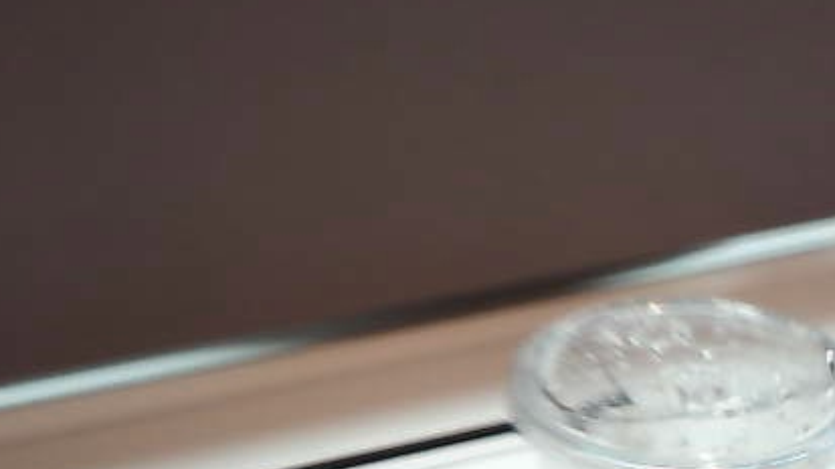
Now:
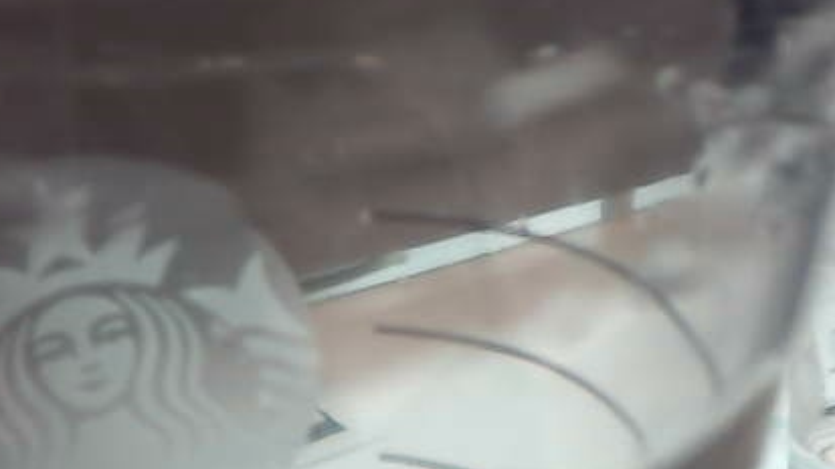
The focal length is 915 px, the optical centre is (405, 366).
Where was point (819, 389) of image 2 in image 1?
out of view
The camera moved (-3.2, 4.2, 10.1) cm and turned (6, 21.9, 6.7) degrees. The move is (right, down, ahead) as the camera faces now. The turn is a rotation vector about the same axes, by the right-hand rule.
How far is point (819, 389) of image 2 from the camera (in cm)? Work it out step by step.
Match in image 1: out of view, so can't triangulate
Estimated depth: about 27.7 cm
